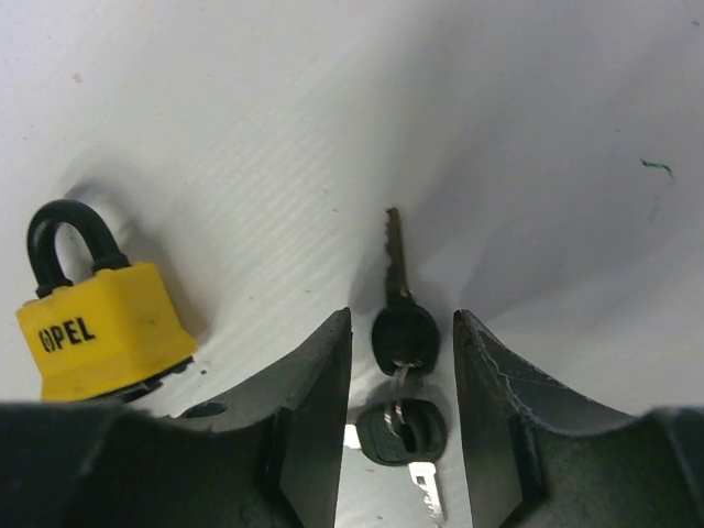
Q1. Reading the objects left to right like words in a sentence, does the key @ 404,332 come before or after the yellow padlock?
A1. After

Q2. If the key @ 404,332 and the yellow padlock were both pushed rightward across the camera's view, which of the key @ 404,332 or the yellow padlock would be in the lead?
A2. The key

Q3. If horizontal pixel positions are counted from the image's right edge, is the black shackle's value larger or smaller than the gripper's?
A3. Larger

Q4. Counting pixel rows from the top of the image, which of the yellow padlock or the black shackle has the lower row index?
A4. The black shackle

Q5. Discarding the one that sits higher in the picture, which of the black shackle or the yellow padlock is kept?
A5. The yellow padlock

